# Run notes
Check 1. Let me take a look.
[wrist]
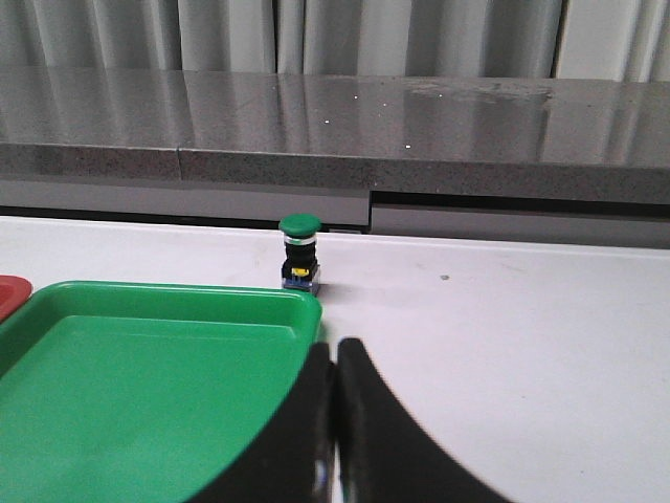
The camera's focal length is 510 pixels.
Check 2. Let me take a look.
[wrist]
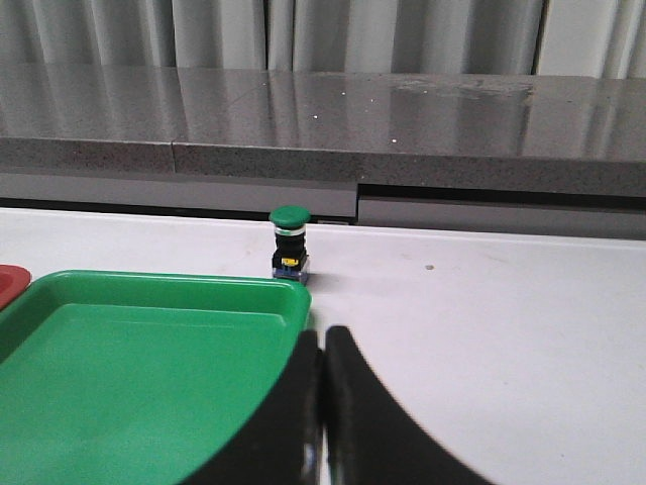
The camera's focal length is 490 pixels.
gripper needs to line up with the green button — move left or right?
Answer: left
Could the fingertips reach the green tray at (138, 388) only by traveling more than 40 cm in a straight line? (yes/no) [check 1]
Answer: no
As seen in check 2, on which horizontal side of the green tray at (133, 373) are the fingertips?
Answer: right
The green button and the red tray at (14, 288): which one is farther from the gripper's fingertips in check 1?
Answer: the red tray
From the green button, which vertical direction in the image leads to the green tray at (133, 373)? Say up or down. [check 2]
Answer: down
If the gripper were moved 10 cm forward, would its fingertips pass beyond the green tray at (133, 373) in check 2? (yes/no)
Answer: no
